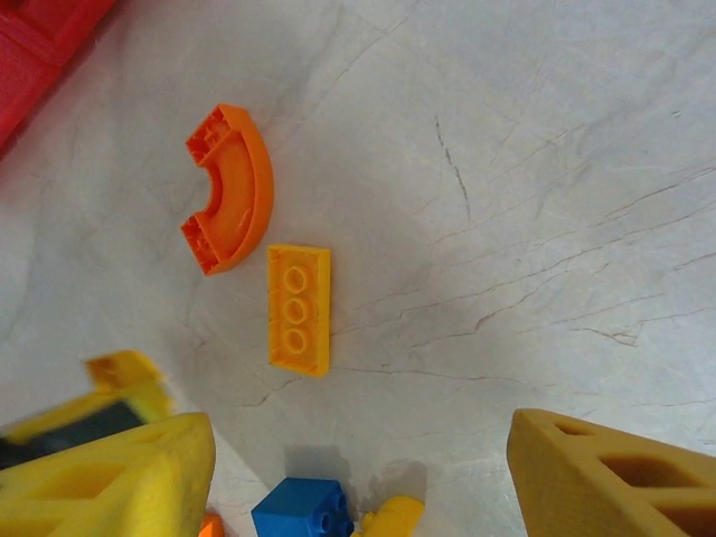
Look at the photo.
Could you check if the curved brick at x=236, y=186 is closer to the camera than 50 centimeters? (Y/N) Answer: Y
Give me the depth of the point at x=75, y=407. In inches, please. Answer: Roughly 8.8 inches from the viewpoint.
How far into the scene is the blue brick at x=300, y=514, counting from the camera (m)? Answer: Close to 0.219 meters.
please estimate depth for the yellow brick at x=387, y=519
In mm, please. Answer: It's 208 millimeters away.
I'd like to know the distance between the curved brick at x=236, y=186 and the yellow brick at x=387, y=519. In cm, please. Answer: Roughly 17.9 centimeters.
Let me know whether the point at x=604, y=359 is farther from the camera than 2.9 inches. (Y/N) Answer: Y
